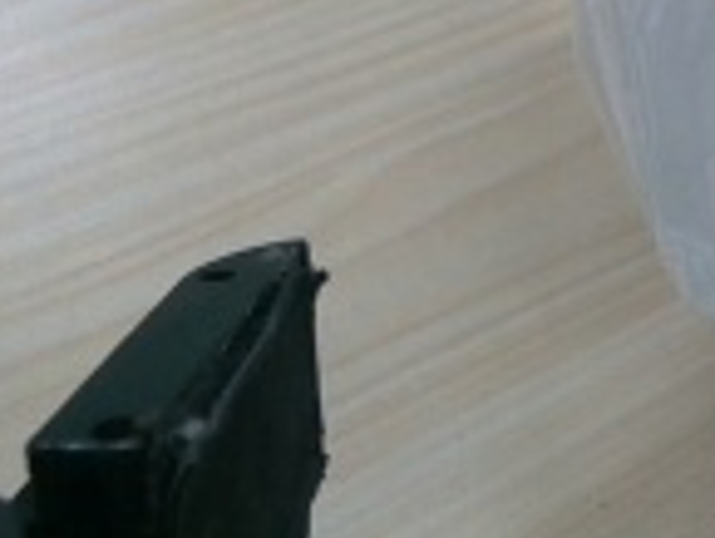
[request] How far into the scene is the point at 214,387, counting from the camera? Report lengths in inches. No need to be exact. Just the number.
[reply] 3
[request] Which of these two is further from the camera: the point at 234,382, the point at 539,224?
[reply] point at 539,224
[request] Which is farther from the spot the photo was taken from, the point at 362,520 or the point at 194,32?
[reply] point at 194,32
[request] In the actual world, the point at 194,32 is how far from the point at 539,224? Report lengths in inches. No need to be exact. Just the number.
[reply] 4
